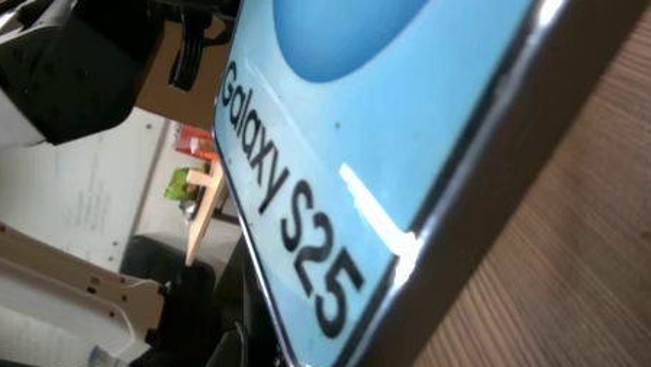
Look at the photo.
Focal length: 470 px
**Range to pixel 379,302 (centimetres)? Leave out the unit.**
3.6

**Range to pixel 171,258 (centimetres)? Leave out the unit.**
266.2

**Range to pixel 150,168 (centimetres)? Leave out the unit.**
249.3

**Range to pixel 608,270 (centimetres)? Leave out the unit.**
22.6

**Range to pixel 108,44 (centimetres)? Leave out the unit.**
18.3

**Range to pixel 483,299 (centimetres)? Leave out the unit.**
28.9

**Give me the direct distance from pixel 171,258 to pixel 150,168. Answer in centimetres. Leave out the unit.**
55.2

**Distance of pixel 166,134 from camera < 400 cm?**
Yes.

